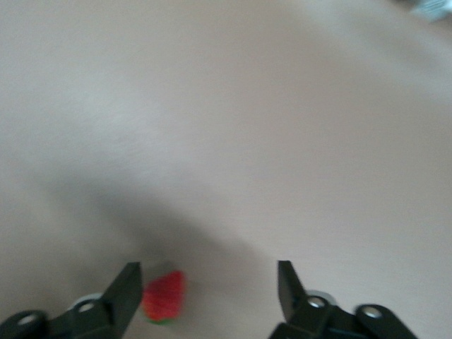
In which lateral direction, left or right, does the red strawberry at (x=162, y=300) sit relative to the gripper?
Left

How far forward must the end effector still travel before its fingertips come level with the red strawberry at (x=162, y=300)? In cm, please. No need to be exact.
Roughly 3 cm

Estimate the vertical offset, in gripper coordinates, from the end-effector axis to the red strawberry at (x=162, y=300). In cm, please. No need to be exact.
4 cm down

